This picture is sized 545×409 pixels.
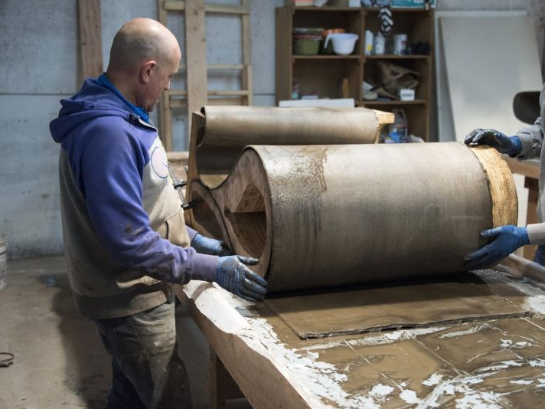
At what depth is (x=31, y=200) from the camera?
5159 millimetres

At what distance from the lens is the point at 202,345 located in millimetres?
3647

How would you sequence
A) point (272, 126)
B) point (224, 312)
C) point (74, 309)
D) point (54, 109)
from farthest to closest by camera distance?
point (54, 109) > point (74, 309) > point (272, 126) > point (224, 312)

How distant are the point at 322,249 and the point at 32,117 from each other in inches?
155

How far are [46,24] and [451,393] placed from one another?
4.62 m

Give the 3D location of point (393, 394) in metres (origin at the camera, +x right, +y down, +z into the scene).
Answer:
(0.28, 0.43, 1.36)

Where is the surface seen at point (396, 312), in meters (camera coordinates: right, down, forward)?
(0.37, 0.33, 1.80)

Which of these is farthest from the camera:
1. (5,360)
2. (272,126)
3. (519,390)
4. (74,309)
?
(74,309)

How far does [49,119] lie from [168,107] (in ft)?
3.27

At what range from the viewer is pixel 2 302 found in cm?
426

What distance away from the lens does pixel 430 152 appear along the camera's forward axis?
208 cm

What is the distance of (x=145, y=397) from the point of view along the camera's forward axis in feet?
6.75

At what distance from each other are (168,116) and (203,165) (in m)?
2.37

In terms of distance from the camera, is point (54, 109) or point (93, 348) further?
point (54, 109)

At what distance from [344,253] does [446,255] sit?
38cm

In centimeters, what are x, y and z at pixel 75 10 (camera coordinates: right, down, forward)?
(-162, -160, 497)

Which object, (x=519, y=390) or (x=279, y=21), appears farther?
(x=279, y=21)

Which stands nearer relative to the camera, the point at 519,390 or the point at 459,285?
the point at 519,390

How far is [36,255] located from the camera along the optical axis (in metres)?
5.29

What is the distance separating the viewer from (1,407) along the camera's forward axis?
2904 mm

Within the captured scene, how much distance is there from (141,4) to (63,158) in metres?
3.62

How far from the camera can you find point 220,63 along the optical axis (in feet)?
17.6

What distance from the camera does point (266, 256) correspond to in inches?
73.9
